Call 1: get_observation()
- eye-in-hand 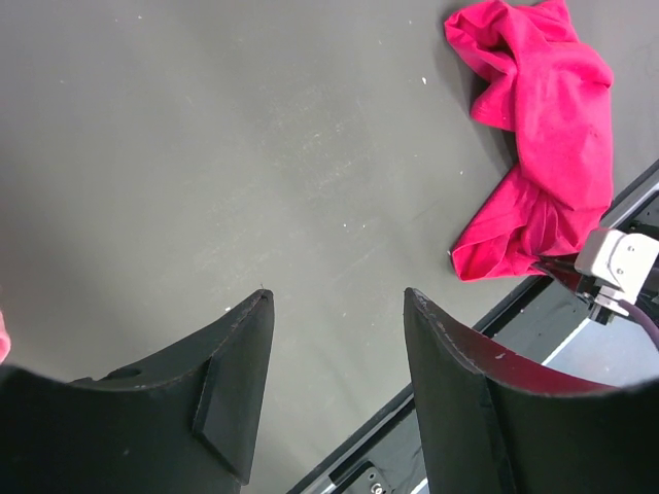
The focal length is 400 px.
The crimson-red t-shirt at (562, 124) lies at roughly 40.5cm from the camera.
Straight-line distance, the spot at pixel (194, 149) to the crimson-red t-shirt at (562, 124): 35.7cm.
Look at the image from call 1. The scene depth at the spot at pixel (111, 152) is 27.5cm.
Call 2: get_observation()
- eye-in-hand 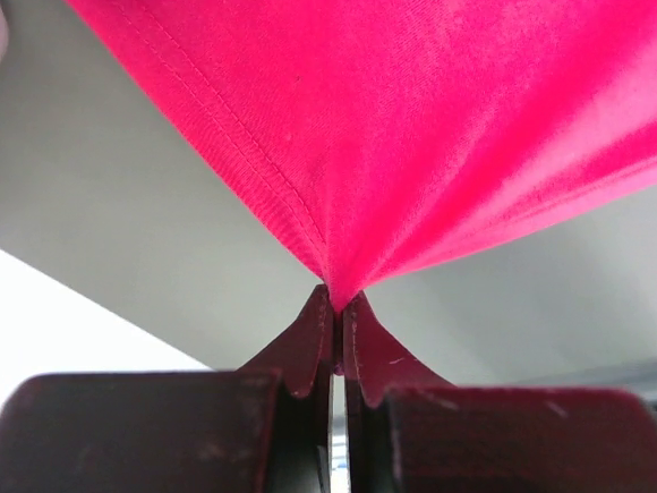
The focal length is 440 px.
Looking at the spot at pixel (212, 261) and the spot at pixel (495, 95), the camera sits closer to the spot at pixel (495, 95).
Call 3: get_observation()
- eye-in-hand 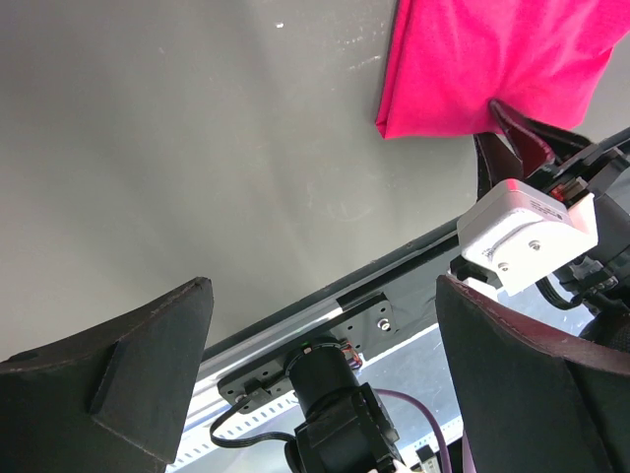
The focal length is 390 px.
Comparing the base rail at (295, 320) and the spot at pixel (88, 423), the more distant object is the base rail at (295, 320).
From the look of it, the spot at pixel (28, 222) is 23.1cm from the camera.
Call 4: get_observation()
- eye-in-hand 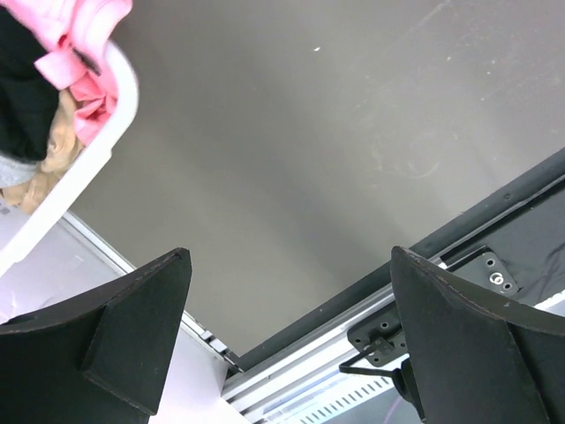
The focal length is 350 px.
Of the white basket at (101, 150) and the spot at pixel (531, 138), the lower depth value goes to the white basket at (101, 150).
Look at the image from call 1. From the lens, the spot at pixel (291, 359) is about 39.3cm away.
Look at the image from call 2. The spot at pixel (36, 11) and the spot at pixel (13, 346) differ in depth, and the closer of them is the spot at pixel (36, 11).
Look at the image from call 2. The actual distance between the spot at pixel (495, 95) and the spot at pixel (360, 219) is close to 5.8cm.
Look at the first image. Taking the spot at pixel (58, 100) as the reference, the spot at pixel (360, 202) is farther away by 12.8cm.
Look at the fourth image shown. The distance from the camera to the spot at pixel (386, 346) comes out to 43.4cm.
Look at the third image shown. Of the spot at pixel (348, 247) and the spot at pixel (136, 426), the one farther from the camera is the spot at pixel (348, 247).
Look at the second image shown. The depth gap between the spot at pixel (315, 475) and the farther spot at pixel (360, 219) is 7.0cm.
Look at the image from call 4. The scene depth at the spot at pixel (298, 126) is 34.3cm.
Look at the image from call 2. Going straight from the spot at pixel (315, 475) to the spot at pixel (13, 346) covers 32.8cm.
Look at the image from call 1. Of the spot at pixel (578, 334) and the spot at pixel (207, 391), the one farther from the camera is the spot at pixel (578, 334).
